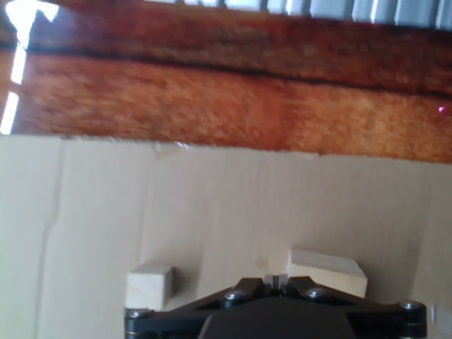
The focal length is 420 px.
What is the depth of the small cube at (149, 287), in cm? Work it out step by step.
Actual span ~ 3.6 cm
Edge pixels: (127, 285), (171, 289)
Span in the image = sqrt((171 - 127)**2 + (289 - 285)**2) = 44 px
Distance = focal length * actual span / span in the image = 420 * 3.6 / 44 = 34.4 cm
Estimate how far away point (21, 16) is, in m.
0.391
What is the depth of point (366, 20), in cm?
39.2
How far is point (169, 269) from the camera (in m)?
0.372
